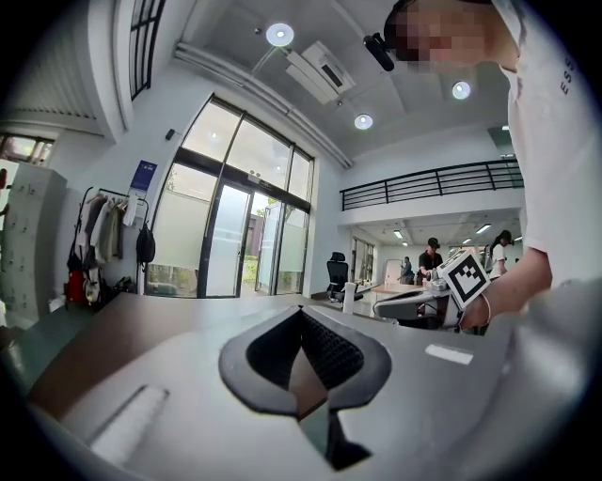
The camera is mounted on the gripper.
In three-dimensional space, how far apart are the spot near (391, 288) and the spot near (350, 297), in metres?
Answer: 1.40 metres
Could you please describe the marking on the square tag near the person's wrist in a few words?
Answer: Black and white blocky squares
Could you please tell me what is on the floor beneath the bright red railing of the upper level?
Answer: The railing is black, not red.
The spot at pixel (293, 240) closer than the spot near (350, 297)?
Answer: no
How far off is the spot at pixel (256, 111) from whoever took this picture, in metres?
Answer: 2.73 metres
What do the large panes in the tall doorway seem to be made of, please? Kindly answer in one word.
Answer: Glass
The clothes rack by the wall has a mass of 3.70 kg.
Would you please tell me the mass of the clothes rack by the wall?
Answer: The clothes rack has a mass of 3.70 kg.
Guess how far the spot near (391, 288) is from the lens. Use metres.
Answer: 1.68 metres
